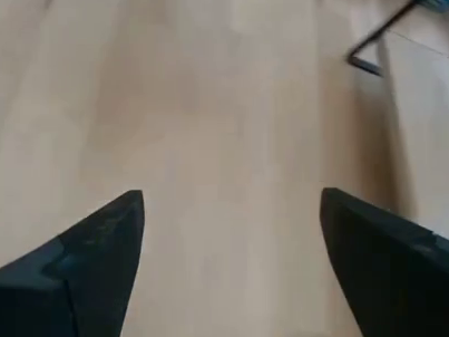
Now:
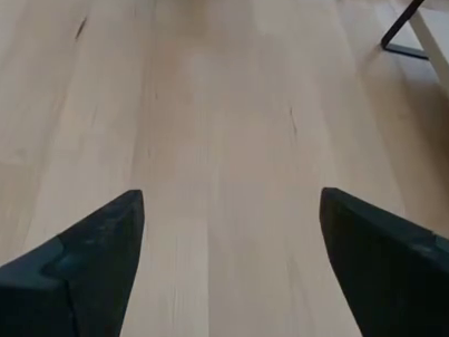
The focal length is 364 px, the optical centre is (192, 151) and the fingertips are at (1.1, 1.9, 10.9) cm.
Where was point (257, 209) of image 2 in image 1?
[195, 208]
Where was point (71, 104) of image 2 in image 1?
[27, 86]
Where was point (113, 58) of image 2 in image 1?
[75, 41]
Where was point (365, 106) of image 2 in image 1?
[315, 119]
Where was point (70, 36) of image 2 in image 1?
[33, 9]
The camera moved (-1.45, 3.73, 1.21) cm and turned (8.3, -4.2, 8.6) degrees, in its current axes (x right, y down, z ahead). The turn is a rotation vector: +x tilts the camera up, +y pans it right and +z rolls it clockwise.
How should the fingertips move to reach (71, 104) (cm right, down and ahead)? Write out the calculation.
Same point in image 1: (27, 86)
Lens distortion: small
Corrected for the turn = (27, 86) rotated by (-8.3, 4.2, -8.6) degrees = (56, 163)
Parallax in y = 163 - 104 = 59 px
Pixels from centre = 163 - 151 = 12 px
Depth = (focal length × move down - pixels from centre × move ahead) / parallax = (364 × 3.73 - 12 × 1.21) / 59 = (1357.72 - 14.52) / 59 = 1343.2 / 59 = 22.8 cm
Right of the camera = (x - centre x) × depth / focal length = (71 - 192) × 22.8 / 364 = -7.6 cm
Down from the camera = (y - centre y) × depth / focal length = (104 - 151) × 22.8 / 364 = -2.9 cm
From the fingertips = (right, down, depth) - fingertips = (-7.6, -2.9, 22.8) - (1.1, 1.9, 10.9) = (-8.7, -4.8, 11.9) cm
If I closed now, would that point be between the fingertips? no
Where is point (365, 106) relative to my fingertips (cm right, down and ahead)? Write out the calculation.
Same point in image 1: (315, 119)
Lens distortion: small
Corrected for the turn = (315, 119) rotated by (-8.3, 4.2, -8.6) degrees = (342, 151)
Parallax in y = 151 - 106 = 45 px
Pixels from centre = 151 - 151 = 0 px
Depth = (focal length × move down - pixels from centre × move ahead) / parallax = (364 × 3.73 - 0 × 1.21) / 45 = (1357.72 - 0) / 45 = 1357.72 / 45 = 30.2 cm
Right of the camera ≈ 14.6 cm
Down from the camera ≈ -3.7 cm
From the fingertips = (right, down, depth) - fingertips = (14.6, -3.7, 30.2) - (1.1, 1.9, 10.9) = (13.5, -5.6, 19.3) cm
If I closed now, would that point be between the fingertips? no
